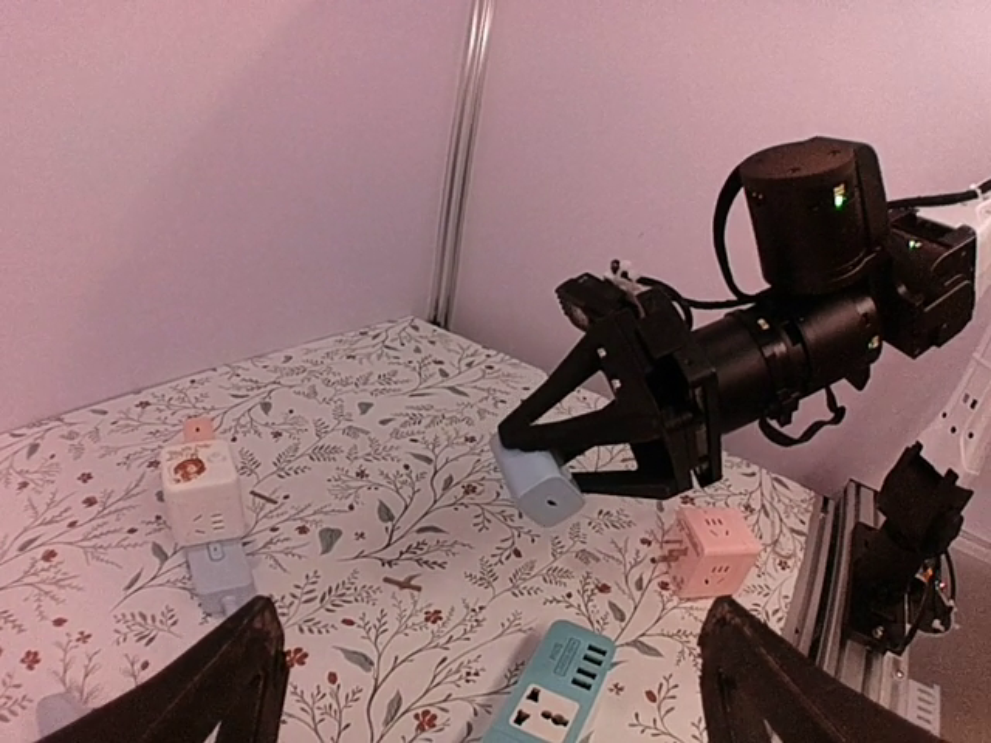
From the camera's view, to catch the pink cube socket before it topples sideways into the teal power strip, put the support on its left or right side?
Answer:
Left.
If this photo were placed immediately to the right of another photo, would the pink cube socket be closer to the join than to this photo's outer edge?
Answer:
No.
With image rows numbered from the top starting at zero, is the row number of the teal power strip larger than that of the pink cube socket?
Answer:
Yes.
